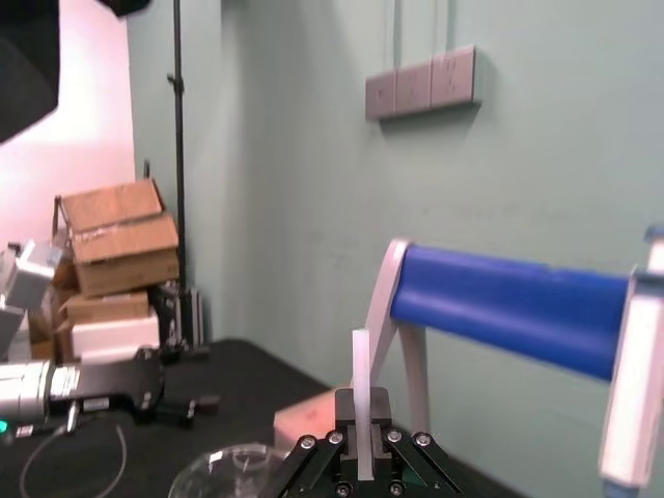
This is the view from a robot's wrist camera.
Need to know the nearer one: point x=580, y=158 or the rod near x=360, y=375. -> the rod near x=360, y=375
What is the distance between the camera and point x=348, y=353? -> 106.1 cm
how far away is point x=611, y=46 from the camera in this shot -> 56.5 cm
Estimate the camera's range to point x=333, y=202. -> 105.3 cm
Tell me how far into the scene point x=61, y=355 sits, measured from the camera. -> 201.1 cm
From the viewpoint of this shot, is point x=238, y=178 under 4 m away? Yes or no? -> yes
